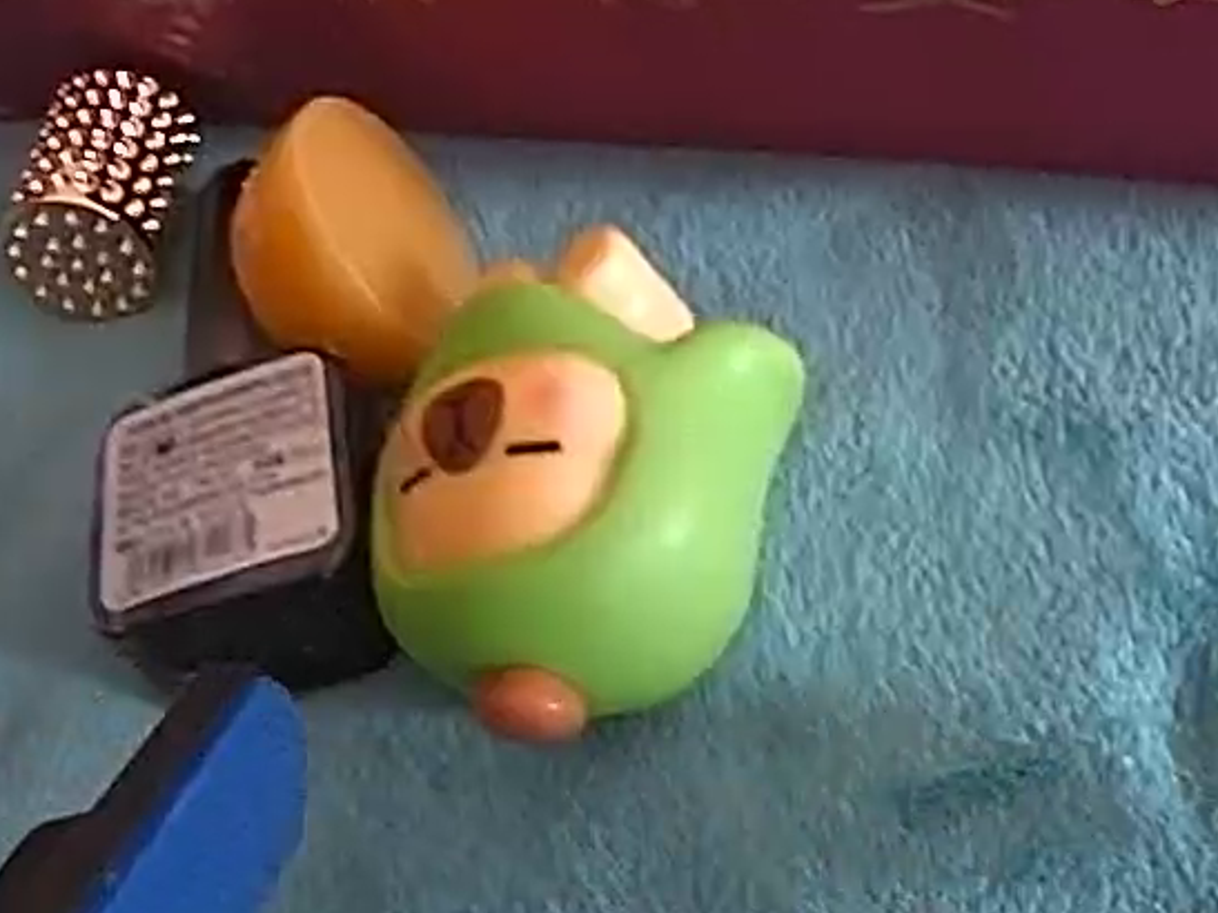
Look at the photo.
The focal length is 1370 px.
[INFO] direct distance the green cartoon figurine at (x=577, y=466)–the label at (x=219, y=477): 48 mm
[INFO] breadth of the green cartoon figurine at (x=577, y=466): 38 mm
